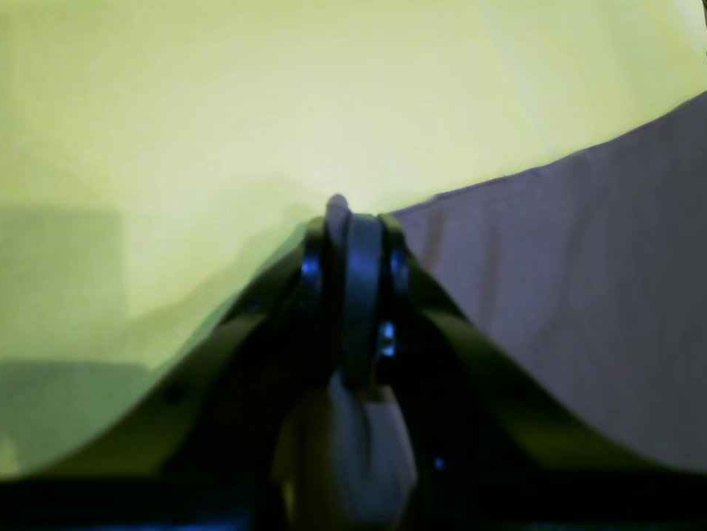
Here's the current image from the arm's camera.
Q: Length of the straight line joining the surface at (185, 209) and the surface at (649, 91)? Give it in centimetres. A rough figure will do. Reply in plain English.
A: I'd say 26 centimetres.
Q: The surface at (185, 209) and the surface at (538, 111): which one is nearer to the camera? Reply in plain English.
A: The surface at (185, 209), I think.
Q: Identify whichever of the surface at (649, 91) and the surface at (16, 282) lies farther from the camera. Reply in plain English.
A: Looks like the surface at (649, 91).
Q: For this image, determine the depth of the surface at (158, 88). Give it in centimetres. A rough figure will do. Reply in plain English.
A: 11 centimetres from the camera.
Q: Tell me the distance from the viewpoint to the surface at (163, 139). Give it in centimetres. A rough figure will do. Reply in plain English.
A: Its depth is about 11 centimetres.
